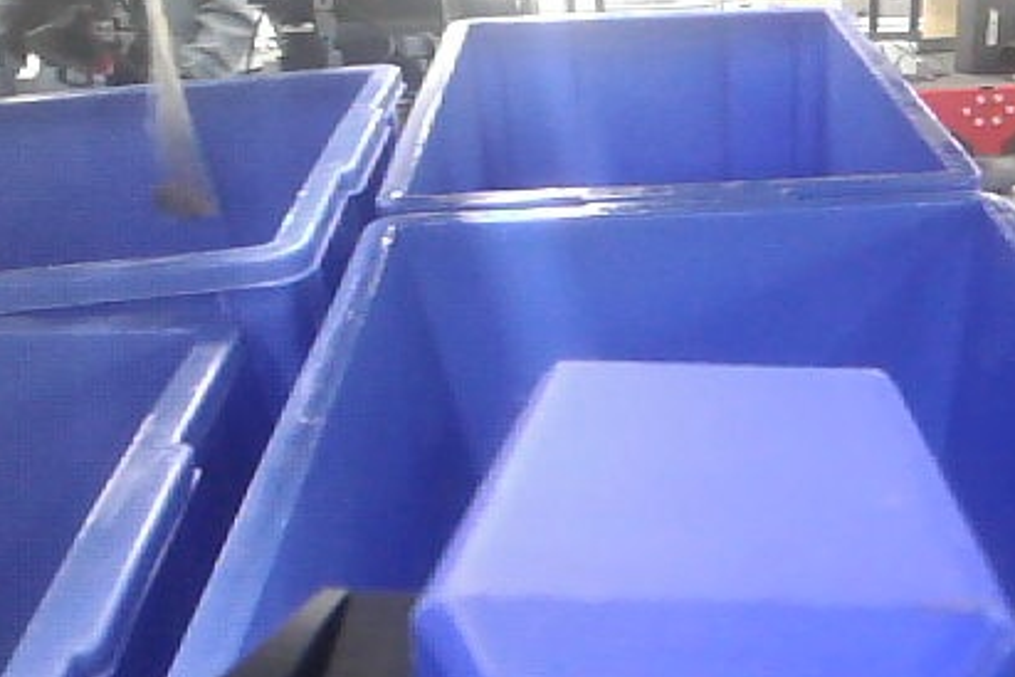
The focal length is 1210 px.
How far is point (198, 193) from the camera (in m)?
0.823
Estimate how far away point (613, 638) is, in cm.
8.2
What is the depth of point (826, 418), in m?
0.120
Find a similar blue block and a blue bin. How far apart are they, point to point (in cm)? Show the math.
Similar blue block: at (717, 633), depth ≈ 8.3 cm
Blue bin: at (596, 107), depth ≈ 105.7 cm
Gap across the image ≈ 29.9 cm
Depth gap = 105.7 − 8.3 = 97.4 cm
Straight-line distance = √(gap across the image² + depth gap²) = √(29.9² + 97.4²) = 101.9 cm
